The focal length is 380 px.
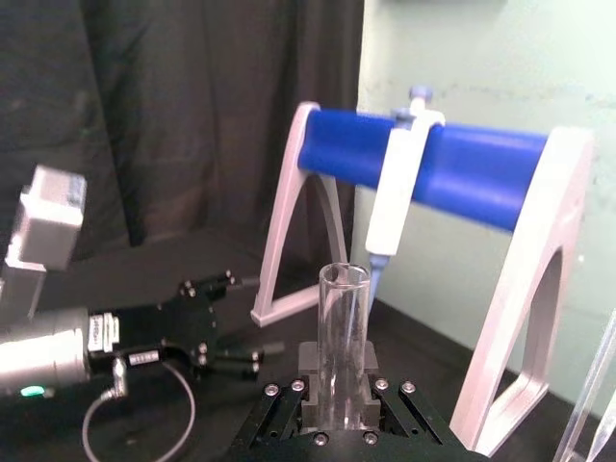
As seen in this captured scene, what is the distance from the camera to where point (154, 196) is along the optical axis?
0.707m

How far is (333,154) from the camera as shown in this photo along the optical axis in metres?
0.403

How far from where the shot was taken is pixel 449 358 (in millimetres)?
447

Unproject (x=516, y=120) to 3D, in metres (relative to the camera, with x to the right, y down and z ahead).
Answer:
(0.349, -0.186, 0.628)

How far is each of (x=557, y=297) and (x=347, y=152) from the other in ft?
0.746

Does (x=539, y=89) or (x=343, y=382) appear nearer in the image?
(x=343, y=382)

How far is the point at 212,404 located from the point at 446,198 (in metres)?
0.298

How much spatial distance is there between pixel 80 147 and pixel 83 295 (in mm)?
232

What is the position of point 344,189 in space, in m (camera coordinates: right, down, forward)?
(0.083, -0.097, 0.863)

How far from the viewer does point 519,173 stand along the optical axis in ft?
0.867

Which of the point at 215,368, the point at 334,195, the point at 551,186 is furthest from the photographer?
the point at 334,195

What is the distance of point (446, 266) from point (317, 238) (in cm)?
30.0

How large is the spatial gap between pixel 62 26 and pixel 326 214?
461 mm

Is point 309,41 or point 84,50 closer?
point 84,50

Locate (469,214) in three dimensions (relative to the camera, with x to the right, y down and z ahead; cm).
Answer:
(12.5, -1.4, 29.1)

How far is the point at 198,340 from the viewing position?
0.306m

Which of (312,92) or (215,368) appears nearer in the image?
(215,368)

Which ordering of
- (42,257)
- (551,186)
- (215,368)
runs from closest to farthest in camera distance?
(42,257) < (551,186) < (215,368)

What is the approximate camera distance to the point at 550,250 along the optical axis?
258 millimetres

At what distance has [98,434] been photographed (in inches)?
13.50

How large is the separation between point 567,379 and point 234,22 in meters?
0.878

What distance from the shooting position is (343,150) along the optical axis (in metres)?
0.392

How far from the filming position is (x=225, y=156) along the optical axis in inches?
29.79
